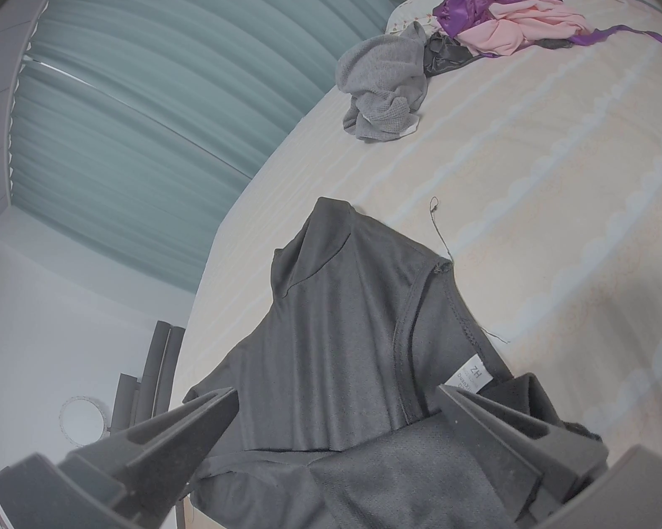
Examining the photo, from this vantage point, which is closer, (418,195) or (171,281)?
(418,195)

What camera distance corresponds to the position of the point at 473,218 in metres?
0.158

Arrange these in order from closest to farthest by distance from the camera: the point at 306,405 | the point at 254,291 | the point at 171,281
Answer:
the point at 306,405 → the point at 254,291 → the point at 171,281

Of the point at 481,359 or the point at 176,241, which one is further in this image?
the point at 176,241

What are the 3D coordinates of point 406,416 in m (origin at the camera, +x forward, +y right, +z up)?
(0.122, 0.052, -0.102)

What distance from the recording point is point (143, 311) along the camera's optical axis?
1.790m

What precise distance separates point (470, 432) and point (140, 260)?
270.6 centimetres

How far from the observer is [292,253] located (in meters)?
0.324

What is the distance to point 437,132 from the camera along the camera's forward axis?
0.233m

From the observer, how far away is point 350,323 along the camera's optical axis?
199mm

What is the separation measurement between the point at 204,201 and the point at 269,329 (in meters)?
1.702

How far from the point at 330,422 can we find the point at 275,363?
11.8 cm

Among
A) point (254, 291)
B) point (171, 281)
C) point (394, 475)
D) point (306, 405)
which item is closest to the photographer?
point (394, 475)

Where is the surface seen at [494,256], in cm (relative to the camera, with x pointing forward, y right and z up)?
(13.4, 11.8, 0.8)

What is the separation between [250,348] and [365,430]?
23.8cm

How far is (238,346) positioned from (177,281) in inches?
95.68

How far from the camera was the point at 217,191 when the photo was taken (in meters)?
1.546

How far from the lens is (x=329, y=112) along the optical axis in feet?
2.175

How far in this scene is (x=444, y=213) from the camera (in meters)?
0.182

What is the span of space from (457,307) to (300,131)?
98.8 cm

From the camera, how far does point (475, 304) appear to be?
0.431 feet

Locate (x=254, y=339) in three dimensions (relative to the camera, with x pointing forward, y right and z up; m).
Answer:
(0.318, -0.121, -0.117)

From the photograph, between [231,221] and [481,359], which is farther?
[231,221]
